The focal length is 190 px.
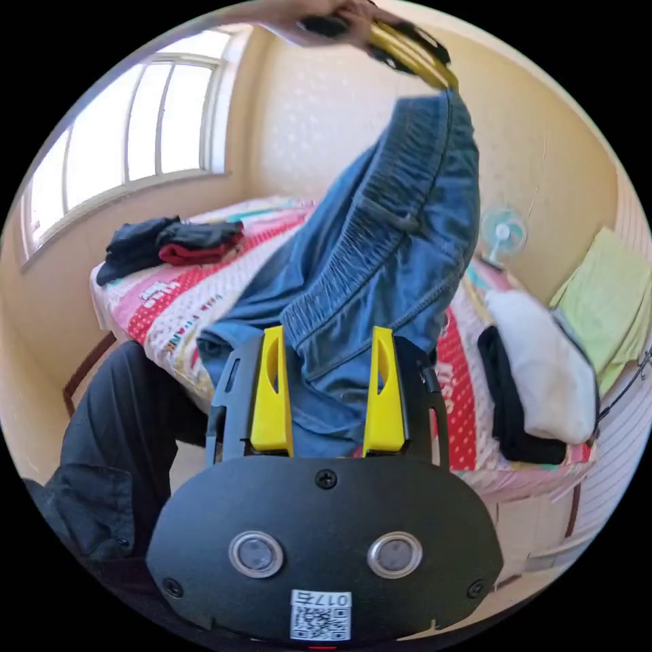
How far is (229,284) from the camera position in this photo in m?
0.38

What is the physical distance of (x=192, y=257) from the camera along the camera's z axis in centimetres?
42.7

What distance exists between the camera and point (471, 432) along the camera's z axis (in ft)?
0.69

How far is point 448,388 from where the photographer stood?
0.845ft

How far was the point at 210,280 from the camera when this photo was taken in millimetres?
390

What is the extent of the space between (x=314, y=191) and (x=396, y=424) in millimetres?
1692

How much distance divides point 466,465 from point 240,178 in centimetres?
208.7

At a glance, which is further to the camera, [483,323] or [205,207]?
[205,207]

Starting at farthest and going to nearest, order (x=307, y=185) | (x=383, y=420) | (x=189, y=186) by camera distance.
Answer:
(x=307, y=185), (x=189, y=186), (x=383, y=420)

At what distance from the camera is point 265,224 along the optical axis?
742 mm

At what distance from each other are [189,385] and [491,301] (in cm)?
62.5

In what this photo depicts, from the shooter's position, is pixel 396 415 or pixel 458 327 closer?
pixel 396 415

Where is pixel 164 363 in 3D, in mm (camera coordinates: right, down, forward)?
(-283, 53, 259)

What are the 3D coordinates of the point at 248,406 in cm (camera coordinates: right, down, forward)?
(-3.1, 3.0, 7.0)

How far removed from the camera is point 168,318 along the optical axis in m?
0.28

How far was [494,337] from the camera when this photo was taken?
0.33 metres

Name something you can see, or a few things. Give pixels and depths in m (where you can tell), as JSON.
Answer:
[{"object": "blue jeans", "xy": [394, 231]}, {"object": "striped cartoon sheet", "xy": [163, 299], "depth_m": 0.318}]
